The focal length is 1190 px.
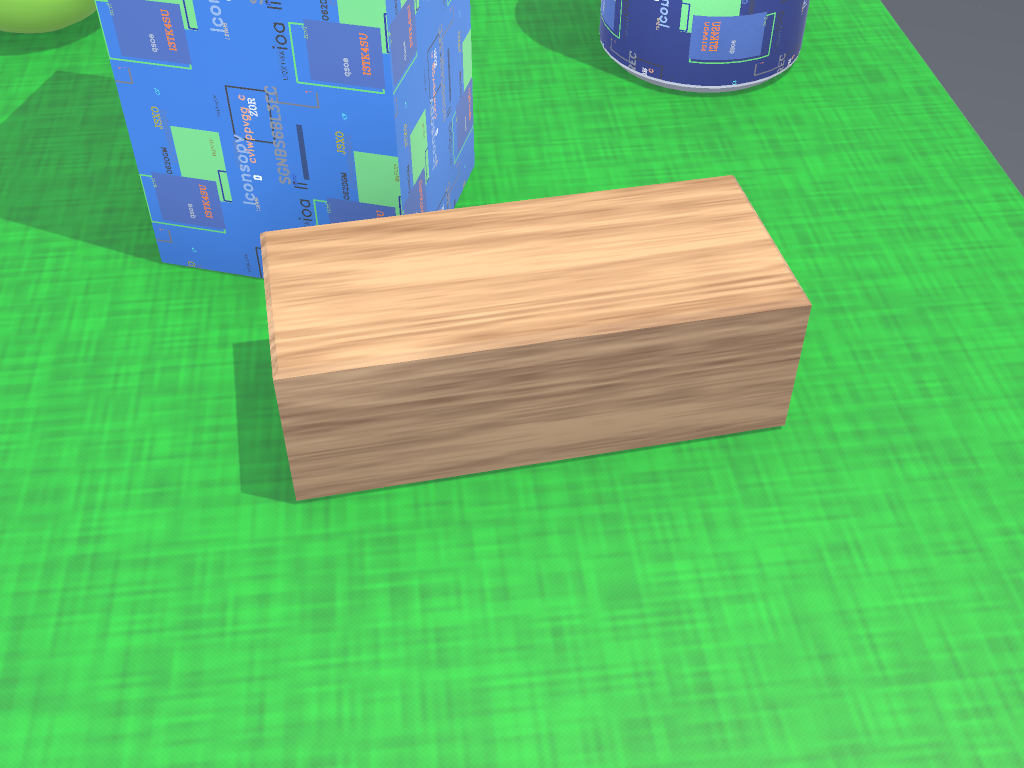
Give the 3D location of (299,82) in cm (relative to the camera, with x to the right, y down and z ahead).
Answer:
(-5.3, -7.5, 29.5)

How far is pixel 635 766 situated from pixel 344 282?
0.125 metres

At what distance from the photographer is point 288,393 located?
0.258 m

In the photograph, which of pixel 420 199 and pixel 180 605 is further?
pixel 420 199

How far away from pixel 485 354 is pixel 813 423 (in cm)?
9.3

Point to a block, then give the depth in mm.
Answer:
(527, 333), 264 mm

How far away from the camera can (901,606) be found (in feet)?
0.859

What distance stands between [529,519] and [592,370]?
0.126ft

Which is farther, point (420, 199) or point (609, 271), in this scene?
point (420, 199)

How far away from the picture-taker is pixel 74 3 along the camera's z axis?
0.431m

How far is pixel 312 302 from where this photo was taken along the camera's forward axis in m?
0.271

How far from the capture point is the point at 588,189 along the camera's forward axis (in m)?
0.377

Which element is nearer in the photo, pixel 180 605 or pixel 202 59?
pixel 180 605

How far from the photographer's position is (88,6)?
0.438m

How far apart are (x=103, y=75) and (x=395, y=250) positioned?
204 millimetres

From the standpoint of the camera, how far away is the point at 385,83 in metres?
0.289

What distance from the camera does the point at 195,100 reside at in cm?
30.7

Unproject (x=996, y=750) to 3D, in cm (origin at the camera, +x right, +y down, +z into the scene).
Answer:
(9.6, 7.3, 23.7)
